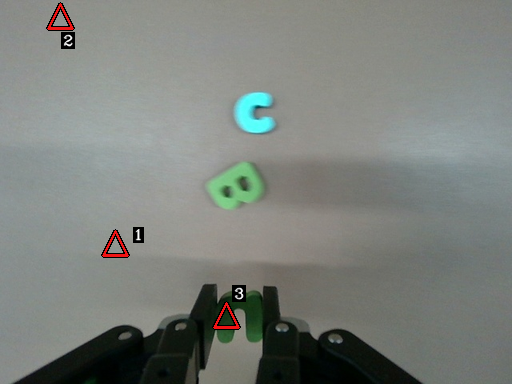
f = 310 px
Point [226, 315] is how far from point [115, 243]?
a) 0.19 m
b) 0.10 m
b
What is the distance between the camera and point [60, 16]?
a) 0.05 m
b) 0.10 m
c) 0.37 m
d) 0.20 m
d
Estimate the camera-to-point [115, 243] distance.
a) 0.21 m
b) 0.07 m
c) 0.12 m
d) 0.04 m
a
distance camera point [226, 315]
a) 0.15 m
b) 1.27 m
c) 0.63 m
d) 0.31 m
a
